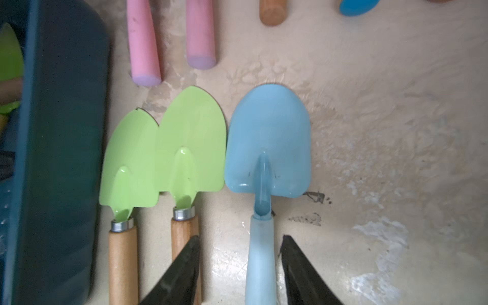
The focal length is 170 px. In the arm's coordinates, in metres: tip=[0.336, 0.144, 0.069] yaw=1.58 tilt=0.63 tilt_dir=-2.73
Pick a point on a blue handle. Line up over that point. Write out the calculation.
Blue handle: at (260, 263)
Spot straight below the gripper: (253, 230)
Error right in the image ≈ 0.005 m
Error up in the image ≈ -0.023 m
Image right, in the arm's axes = (cos(yaw), sin(yaw)) = (cos(1.58), sin(1.58)) = (-0.009, 1.000)
Image up, in the arm's axes = (-sin(yaw), cos(yaw)) = (-1.000, -0.009)
Move = error right × image right + error up × image up = 0.005 × (-0.009, 1.000) + (-0.023) × (-1.000, -0.009) = (0.023, 0.005) m
Goal = tip + move = (0.336, 0.144) + (0.023, 0.005) = (0.359, 0.149) m
Distance to move = √(0.023² + 0.005²) = 0.024 m
Already lined up (within 0.02 m)? 0.024 ≥ 0.02, so no
